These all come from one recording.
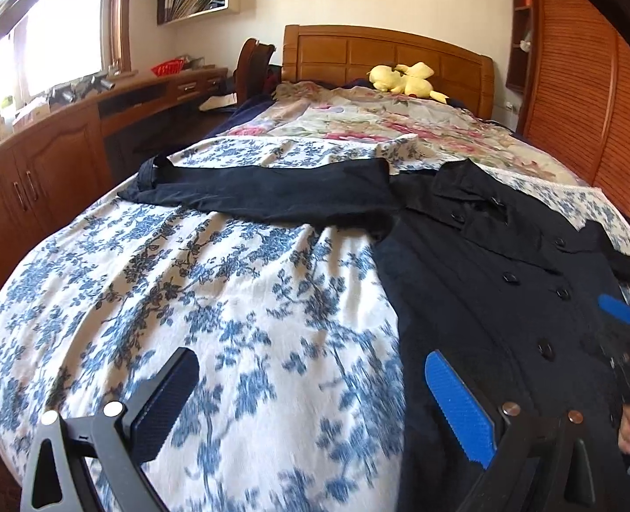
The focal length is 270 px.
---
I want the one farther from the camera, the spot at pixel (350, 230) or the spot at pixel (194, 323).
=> the spot at pixel (350, 230)
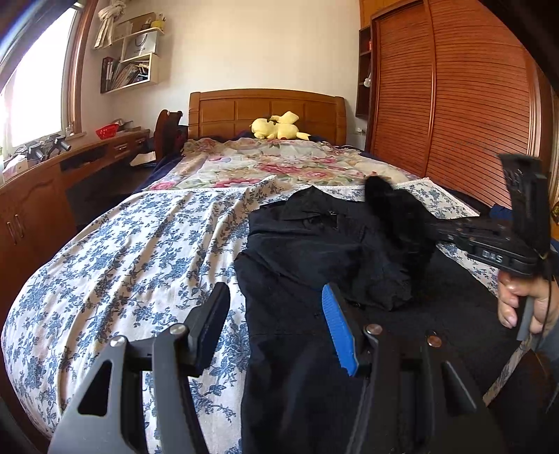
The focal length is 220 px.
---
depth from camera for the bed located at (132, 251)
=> approx. 0.401 m
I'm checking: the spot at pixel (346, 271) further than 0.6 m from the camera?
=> no
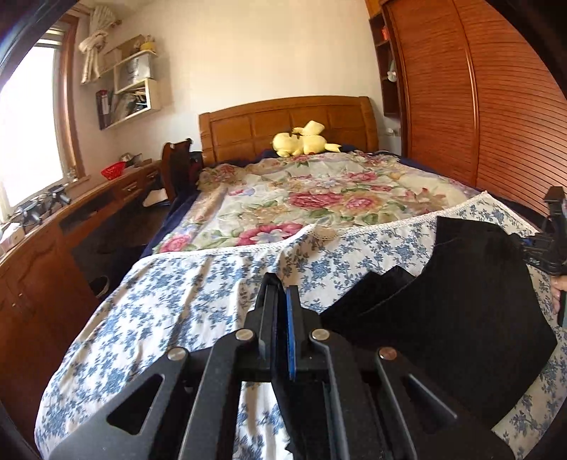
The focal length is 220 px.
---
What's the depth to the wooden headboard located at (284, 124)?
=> approx. 1.577 m
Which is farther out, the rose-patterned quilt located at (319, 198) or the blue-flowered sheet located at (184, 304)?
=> the rose-patterned quilt
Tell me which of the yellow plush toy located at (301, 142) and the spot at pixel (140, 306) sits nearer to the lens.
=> the spot at pixel (140, 306)
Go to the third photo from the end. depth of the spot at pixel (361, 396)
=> approx. 0.154 m
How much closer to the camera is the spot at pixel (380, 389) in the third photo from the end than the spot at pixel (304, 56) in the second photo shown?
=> 1.382 m
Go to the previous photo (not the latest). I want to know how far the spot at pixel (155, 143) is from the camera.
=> approx. 1.048 m
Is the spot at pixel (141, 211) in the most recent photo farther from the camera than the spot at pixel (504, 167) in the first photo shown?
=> yes
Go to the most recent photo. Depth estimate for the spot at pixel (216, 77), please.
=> approx. 1.406 m
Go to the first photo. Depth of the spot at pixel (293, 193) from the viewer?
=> approx. 0.342 m
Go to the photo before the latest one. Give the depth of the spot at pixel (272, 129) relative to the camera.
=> approx. 1.615 m
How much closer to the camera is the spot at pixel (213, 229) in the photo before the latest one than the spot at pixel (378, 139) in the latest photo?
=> 1.271 m
